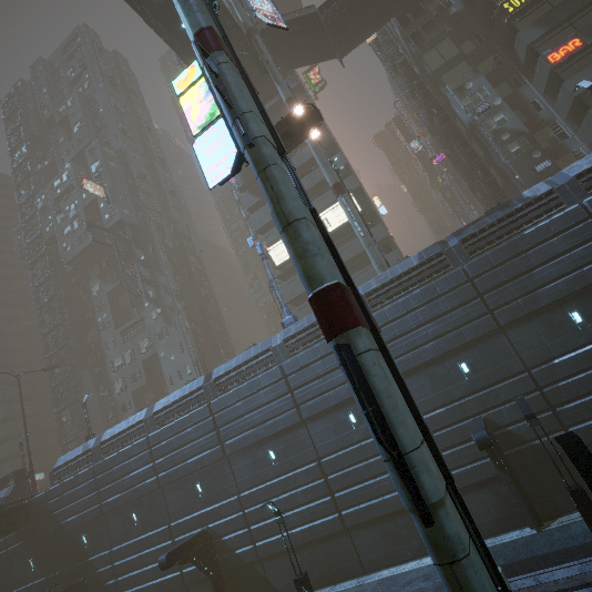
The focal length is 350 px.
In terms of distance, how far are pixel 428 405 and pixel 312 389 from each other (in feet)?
21.5

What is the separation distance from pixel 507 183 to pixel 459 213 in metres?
22.1

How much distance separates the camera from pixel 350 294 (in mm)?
8122

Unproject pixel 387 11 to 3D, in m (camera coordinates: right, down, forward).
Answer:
(8.54, -26.32, 32.70)

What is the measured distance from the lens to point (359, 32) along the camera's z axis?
33.5m

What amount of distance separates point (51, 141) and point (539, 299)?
3063 inches

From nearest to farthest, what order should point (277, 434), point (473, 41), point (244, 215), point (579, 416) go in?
point (579, 416) → point (277, 434) → point (473, 41) → point (244, 215)

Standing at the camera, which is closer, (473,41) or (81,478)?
(81,478)

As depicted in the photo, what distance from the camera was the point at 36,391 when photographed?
63.8 metres

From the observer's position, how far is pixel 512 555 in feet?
45.7

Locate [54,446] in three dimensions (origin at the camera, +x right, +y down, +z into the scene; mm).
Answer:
(-41435, 25980, 63005)

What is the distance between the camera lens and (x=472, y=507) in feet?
54.6

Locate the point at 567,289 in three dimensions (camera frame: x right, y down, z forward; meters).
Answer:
(12.75, -0.27, 16.09)

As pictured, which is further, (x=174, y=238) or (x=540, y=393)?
(x=174, y=238)

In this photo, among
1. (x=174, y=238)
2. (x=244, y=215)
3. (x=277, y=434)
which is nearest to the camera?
(x=277, y=434)

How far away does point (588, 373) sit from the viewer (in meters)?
15.3

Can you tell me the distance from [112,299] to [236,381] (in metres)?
36.7

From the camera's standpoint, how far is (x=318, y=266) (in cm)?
783

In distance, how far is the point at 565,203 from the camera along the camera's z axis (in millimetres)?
17014

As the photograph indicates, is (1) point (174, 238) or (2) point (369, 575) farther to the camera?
(1) point (174, 238)

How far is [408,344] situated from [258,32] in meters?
31.1

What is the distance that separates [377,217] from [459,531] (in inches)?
1249

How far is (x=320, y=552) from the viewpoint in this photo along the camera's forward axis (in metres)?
19.5
